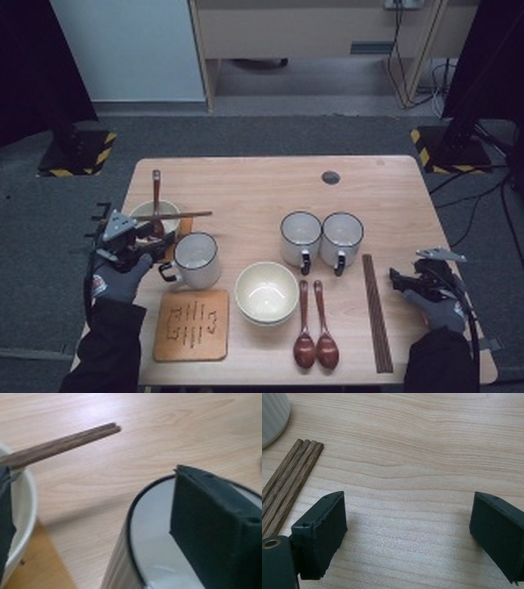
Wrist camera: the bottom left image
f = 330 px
How far is the spot at pixel (160,438) from me, looking through this camera? Roughly is fine. Answer in a sentence.

The estimated depth of the spot at pixel (160,438) from the camera is 35 cm.

How far is the spot at pixel (217,583) from where the picture was taken? Roughly is fine. Tell me briefly.

The depth of the spot at pixel (217,583) is 9 cm.

The spot at pixel (258,405) is how far from the camera? Roughly is fine. Answer in a sentence.

The camera is separated from the spot at pixel (258,405) by 44 cm.

For the log: distance between the spot at pixel (214,502) and the spot at pixel (92,468)? Roughly is fine. Reply in plain English.

Straight-line distance, the spot at pixel (214,502) to the spot at pixel (92,468): 22 cm.

The spot at pixel (202,425) and the spot at pixel (195,556): which is further from the camera? Answer in a sentence.

Of the two, the spot at pixel (202,425) and the spot at pixel (195,556), the farther is the spot at pixel (202,425).

Estimate the camera's range to the spot at pixel (214,502). Roughly is fine. Answer in a sentence.

The distance between the lens and the spot at pixel (214,502) is 9 cm.

Distance from the spot at pixel (217,583) to the spot at pixel (160,438)? Roughly is fine. Answer in a sentence.

Measured point to point, the spot at pixel (160,438) and the spot at pixel (217,583) are 28 cm apart.

